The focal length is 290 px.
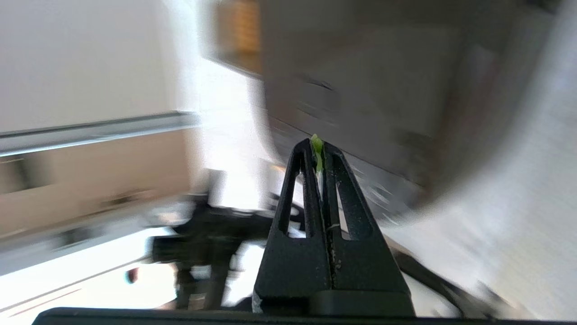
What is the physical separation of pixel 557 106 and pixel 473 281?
0.793 feet

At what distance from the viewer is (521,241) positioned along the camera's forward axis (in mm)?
341

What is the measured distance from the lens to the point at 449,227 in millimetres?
406

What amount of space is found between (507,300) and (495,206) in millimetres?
127

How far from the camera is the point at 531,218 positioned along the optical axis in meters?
0.33

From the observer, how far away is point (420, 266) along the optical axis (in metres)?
0.47

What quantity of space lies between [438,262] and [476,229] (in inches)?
3.32

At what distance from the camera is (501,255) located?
36.1 cm

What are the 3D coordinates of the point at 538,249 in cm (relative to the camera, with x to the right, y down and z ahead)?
(28.5, 10.1, 33.0)

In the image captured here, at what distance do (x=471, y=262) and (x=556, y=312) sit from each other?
0.09 m

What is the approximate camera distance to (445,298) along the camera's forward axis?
0.42m

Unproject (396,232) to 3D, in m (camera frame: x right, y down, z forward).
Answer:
(0.175, 0.116, 0.480)

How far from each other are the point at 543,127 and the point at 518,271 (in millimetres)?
177

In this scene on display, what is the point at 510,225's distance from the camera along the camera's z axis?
0.35 meters

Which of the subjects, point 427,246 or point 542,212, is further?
point 427,246

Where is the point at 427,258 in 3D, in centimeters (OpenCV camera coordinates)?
(21.1, 14.8, 44.4)

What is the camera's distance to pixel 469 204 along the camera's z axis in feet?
1.24

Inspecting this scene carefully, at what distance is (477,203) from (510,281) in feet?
0.34

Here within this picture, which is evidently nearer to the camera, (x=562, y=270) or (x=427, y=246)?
(x=562, y=270)

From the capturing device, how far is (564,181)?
301 millimetres
